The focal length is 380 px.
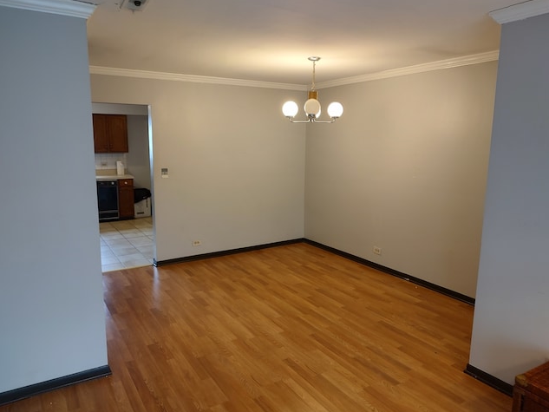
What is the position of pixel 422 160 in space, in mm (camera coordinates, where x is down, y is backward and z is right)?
(-534, -4534, 1755)

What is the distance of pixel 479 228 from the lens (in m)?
4.03

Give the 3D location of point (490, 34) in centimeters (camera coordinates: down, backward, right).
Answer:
(-135, -302, 170)

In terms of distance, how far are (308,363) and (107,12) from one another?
2967 millimetres

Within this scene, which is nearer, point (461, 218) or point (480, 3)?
point (480, 3)

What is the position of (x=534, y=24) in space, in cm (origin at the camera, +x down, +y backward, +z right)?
(-113, -240, 163)

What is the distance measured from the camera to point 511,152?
2569mm

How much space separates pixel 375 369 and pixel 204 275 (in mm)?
2702

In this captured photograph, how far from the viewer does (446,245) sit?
14.3ft

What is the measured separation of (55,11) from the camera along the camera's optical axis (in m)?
2.42

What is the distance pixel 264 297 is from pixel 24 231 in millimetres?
2542

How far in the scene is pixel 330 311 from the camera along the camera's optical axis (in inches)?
158

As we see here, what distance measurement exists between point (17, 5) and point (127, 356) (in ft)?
8.58

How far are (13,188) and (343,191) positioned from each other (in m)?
4.22

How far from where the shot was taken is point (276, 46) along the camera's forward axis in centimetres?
344

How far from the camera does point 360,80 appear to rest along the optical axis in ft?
17.0

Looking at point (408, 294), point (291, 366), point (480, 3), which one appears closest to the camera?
point (480, 3)

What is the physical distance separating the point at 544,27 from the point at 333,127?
3.47m

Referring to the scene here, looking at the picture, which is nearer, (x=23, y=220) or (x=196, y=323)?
(x=23, y=220)

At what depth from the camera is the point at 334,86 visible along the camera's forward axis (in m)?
5.64

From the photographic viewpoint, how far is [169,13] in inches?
102

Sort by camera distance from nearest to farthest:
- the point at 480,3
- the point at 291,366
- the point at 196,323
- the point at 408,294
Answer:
the point at 480,3 < the point at 291,366 < the point at 196,323 < the point at 408,294

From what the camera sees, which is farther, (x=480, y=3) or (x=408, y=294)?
(x=408, y=294)
